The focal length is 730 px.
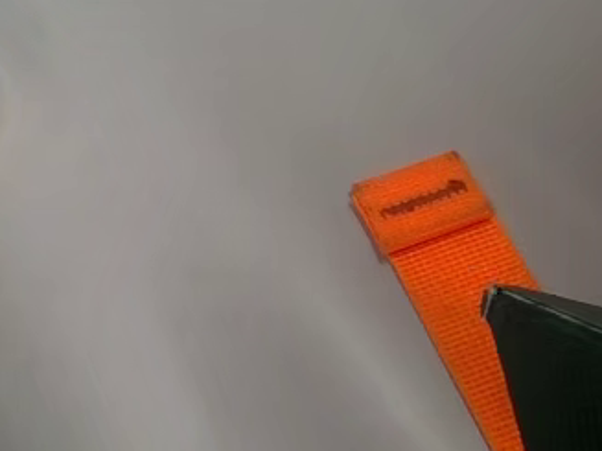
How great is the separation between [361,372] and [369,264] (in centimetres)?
2.4

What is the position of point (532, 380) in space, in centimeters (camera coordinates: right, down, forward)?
(2.8, 1.9, 9.2)

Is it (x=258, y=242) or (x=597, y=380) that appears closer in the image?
(x=597, y=380)

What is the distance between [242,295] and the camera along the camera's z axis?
0.490ft

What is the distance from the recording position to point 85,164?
0.525 ft

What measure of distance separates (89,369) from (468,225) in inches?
3.23

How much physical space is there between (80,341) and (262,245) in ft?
0.141

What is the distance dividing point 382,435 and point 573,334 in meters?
0.062

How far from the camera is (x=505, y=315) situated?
0.100m

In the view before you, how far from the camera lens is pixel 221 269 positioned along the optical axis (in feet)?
0.497

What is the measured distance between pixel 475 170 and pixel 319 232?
3.8 centimetres

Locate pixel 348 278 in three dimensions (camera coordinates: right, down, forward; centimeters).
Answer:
(1.0, 1.1, 15.4)

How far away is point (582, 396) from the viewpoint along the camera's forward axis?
3.17 inches

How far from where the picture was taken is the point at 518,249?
15.9cm

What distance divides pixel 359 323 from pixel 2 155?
0.088 m

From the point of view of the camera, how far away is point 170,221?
155 millimetres

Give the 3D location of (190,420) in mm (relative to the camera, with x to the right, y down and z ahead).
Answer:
(-21, 37, 134)

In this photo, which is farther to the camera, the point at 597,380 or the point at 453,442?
the point at 453,442

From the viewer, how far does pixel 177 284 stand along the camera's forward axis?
0.149 meters

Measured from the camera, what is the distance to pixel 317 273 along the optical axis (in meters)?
0.154
